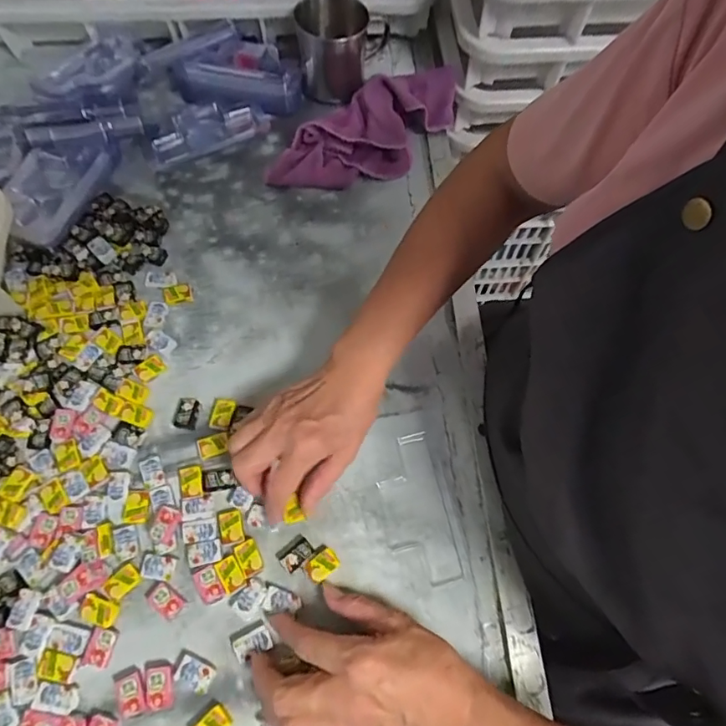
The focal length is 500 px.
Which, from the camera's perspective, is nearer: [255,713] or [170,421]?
[255,713]

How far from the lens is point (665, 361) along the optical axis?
234mm

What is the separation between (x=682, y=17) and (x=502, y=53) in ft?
1.109

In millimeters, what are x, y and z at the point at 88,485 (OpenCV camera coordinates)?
(-227, 101, 410)

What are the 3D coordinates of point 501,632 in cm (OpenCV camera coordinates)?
(10.6, 20.7, 38.1)

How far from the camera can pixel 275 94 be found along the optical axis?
0.586 meters

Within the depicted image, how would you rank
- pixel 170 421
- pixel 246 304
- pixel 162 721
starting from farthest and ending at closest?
pixel 246 304, pixel 170 421, pixel 162 721

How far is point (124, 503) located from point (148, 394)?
96mm

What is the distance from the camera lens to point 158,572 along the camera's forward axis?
1.261ft

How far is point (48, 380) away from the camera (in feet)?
1.404

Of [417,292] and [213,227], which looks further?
[213,227]

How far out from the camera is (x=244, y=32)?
2.002 ft

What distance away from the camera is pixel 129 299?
47.9cm

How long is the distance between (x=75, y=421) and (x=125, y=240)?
0.628 feet

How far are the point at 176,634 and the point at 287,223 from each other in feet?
1.282

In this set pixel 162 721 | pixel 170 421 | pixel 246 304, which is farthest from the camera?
pixel 246 304

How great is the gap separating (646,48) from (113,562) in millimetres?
489

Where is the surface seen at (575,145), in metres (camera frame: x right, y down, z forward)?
(0.134, -0.137, 0.312)

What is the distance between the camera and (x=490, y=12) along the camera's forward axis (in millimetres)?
503

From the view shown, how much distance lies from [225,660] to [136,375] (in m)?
0.247

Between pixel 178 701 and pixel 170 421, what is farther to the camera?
pixel 170 421

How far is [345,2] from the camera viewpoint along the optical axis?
0.570 metres

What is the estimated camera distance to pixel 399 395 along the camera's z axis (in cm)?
45.3
